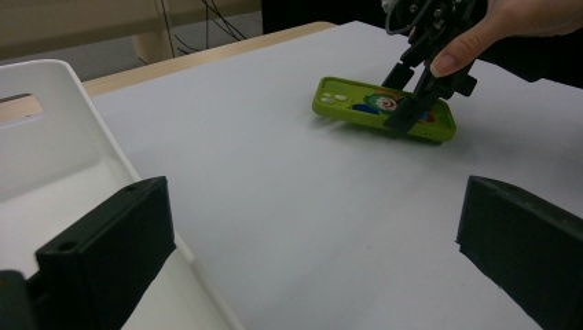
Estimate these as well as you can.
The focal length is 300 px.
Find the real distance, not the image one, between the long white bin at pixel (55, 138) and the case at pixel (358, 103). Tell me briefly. Estimated: 29 centimetres.
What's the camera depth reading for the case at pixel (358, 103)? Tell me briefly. The case at pixel (358, 103) sits about 33 centimetres away.
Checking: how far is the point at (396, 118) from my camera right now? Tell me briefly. Depth: 29 centimetres.
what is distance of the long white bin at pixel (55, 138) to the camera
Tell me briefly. Approximately 25 centimetres.
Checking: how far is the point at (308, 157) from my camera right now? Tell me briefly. It's about 30 centimetres away.
